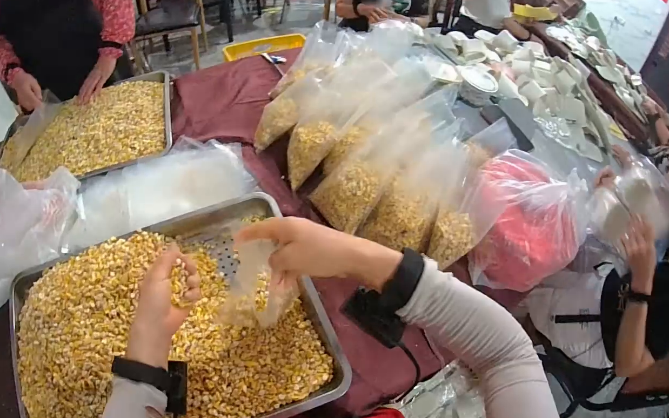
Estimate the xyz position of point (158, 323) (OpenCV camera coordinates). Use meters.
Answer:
(-0.198, 0.129, 0.321)

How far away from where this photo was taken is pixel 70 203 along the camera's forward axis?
53.1 centimetres

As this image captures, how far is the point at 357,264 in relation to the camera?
0.991 ft

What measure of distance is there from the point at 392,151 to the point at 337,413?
0.475 metres

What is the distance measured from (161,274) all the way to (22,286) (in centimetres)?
43.1

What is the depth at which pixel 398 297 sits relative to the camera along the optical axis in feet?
0.987

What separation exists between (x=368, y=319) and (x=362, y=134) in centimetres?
44.1

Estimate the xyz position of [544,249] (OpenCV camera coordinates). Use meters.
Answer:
(0.413, 0.070, 0.547)

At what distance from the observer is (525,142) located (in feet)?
2.413

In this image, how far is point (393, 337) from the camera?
0.317 m

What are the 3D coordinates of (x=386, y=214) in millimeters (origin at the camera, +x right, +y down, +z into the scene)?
(95, 10, 597)

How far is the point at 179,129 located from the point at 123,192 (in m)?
0.242

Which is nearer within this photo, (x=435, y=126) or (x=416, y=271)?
(x=416, y=271)

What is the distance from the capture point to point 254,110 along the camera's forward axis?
2.604 feet

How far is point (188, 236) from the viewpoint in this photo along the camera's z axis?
0.584 meters

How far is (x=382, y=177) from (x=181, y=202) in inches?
15.12

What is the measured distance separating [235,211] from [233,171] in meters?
0.093

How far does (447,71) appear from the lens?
84.6cm

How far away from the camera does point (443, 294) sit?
0.287 metres
